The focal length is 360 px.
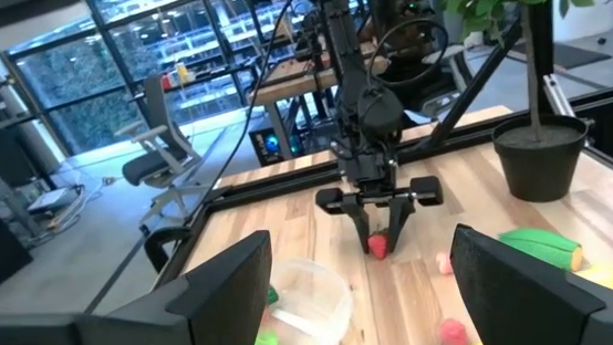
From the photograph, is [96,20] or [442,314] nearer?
[442,314]

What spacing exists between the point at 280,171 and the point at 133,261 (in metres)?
2.008

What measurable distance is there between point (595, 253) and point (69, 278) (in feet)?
9.677

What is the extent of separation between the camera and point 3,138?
368.3 centimetres

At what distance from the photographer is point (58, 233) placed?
3341 millimetres

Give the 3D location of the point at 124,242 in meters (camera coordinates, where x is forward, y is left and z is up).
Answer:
(2.753, 1.368, -0.532)

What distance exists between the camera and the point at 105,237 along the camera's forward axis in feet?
9.656

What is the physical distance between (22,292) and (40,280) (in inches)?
4.57

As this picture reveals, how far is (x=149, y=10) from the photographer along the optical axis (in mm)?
4300

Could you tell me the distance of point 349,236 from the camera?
58.1 centimetres

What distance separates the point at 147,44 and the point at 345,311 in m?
4.773

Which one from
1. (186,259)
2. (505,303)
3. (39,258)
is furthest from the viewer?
(39,258)

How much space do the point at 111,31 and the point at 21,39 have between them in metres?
1.039

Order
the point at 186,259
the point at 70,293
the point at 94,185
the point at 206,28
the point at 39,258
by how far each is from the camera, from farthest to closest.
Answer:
the point at 206,28
the point at 94,185
the point at 39,258
the point at 70,293
the point at 186,259

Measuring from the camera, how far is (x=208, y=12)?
4272 mm

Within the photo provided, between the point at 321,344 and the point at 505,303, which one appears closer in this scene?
the point at 505,303

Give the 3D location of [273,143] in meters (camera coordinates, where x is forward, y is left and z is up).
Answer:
(2.736, 0.241, 0.219)

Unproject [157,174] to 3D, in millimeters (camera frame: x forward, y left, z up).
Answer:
(2814, 1139, -15)

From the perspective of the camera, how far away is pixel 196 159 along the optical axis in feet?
9.861

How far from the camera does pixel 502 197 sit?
551 mm

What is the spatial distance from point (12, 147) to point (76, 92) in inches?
45.00

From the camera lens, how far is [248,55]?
4.457m

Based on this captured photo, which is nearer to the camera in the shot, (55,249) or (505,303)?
(505,303)
